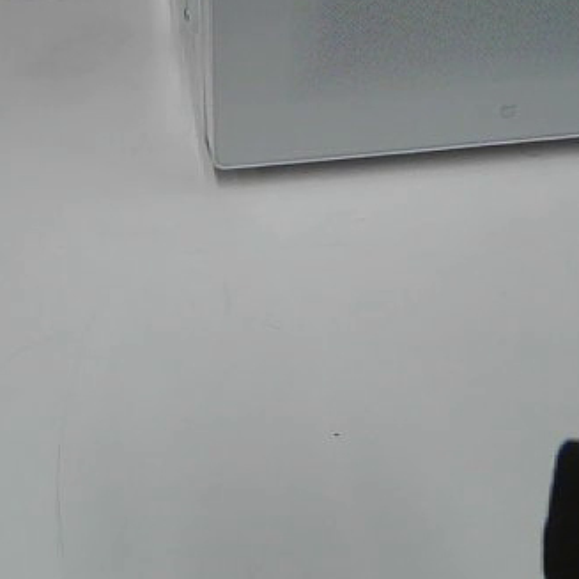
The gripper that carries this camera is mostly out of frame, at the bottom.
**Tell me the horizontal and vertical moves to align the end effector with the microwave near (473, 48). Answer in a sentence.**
The lateral and vertical move bringing the gripper in line with the microwave near (473, 48) is 155 mm right and 48 mm up.

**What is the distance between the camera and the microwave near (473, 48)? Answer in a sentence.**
By my estimate, the microwave near (473, 48) is 490 mm from the camera.

